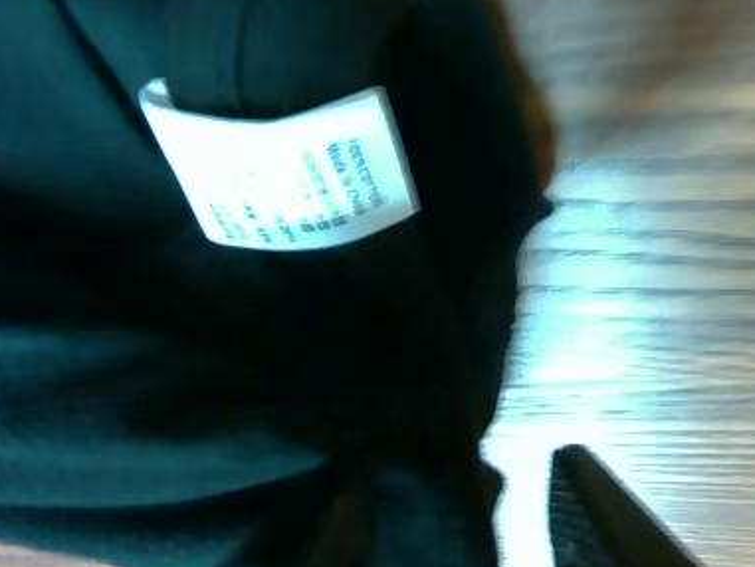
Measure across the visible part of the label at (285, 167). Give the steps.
Actual span ~ 3.9 cm
Endpoints: (168, 163), (406, 172)
Span in pixels = sqrt((406 - 168)**2 + (172 - 163)**2) = 238 px
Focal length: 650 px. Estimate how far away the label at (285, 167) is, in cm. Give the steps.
Distance = focal length * actual span / span in pixels = 650 * 3.9 / 238 = 10.7 cm
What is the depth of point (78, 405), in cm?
14.0
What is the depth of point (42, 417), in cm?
14.1
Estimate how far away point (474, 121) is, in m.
0.110
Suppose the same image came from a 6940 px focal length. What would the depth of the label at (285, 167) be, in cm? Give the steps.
Distance = focal length * actual span / span in pixels = 6940 * 3.9 / 238 = 113.7 cm
